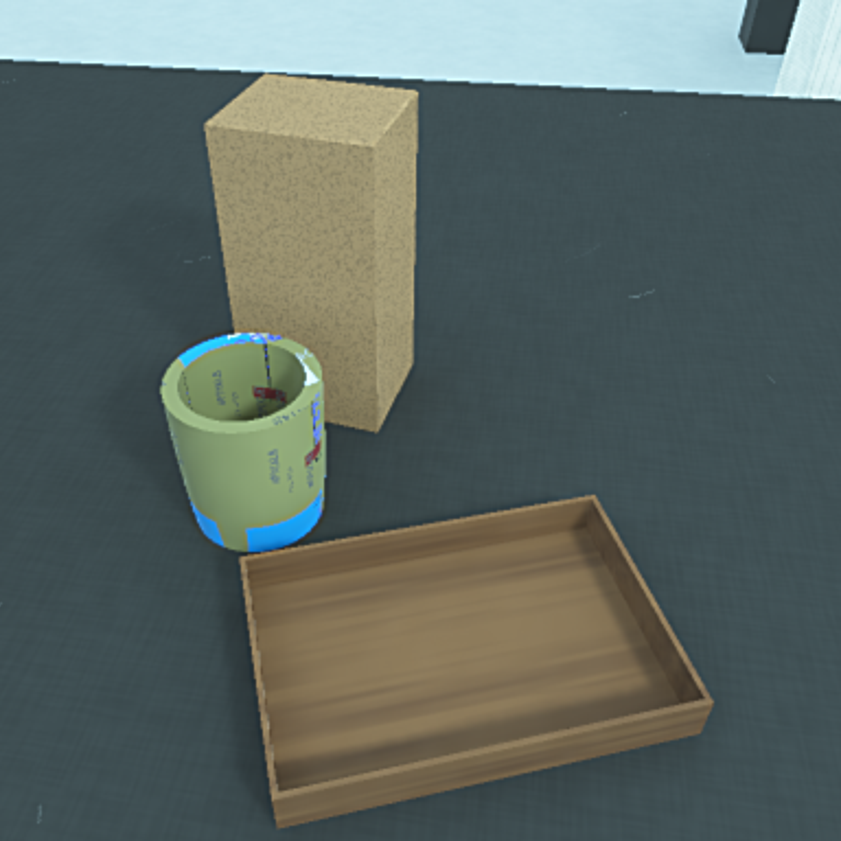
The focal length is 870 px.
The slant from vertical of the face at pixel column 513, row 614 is 90 deg.
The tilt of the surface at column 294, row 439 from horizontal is 89 deg.
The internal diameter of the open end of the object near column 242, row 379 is 4 cm.
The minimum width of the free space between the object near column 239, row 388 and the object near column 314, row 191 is 2 cm.
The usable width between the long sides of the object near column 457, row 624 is 7 cm.
